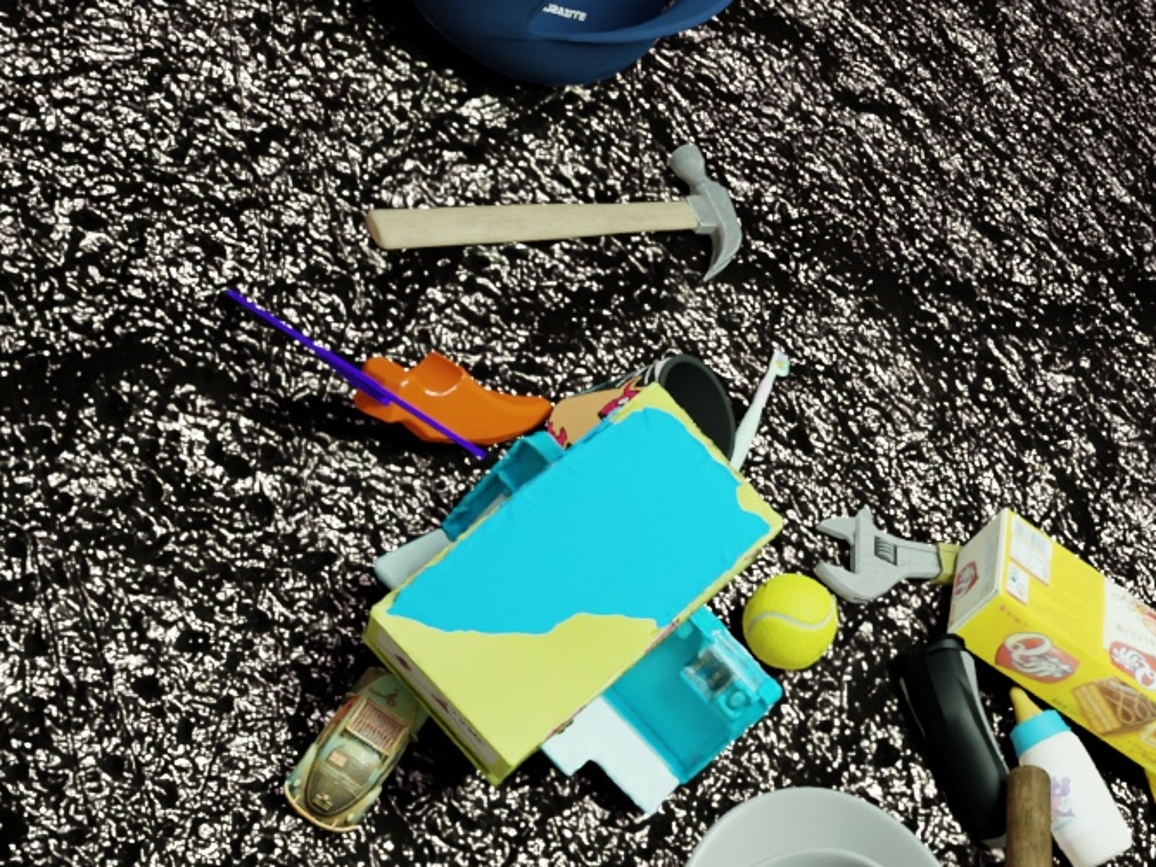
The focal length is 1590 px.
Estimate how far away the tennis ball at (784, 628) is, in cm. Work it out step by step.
Opposite edges: (788, 573), (788, 671)
Physical span across the line of sight: about 6.8 cm
Apparent span = 671 - 573 = 98 px
Depth = focal length * physical span / apparent span = 1590 * 6.8 / 98 = 110.3 cm
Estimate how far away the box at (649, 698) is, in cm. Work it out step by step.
Opposite edges: (462, 501), (701, 770)
Physical span across the line of sight: about 21.8 cm
Apparent span = sqrt((701 - 462)^2 + (770 - 501)^2) = 360 px
Depth = focal length * physical span / apparent span = 1590 * 21.8 / 360 = 96.3 cm
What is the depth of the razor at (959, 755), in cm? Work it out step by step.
Opposite edges: (927, 644), (1000, 847)
Physical span across the line of sight: about 15.7 cm
Apparent span = sqrt((1000 - 927)^2 + (847 - 644)^2) = 216 px
Depth = focal length * physical span / apparent span = 1590 * 15.7 / 216 = 115.6 cm
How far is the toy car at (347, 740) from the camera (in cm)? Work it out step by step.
Opposite edges: (407, 687), (308, 821)
Physical span across the line of sight: about 9.3 cm
Apparent span = sqrt((407 - 308)^2 + (821 - 687)^2) = 167 px
Depth = focal length * physical span / apparent span = 1590 * 9.3 / 167 = 88.5 cm
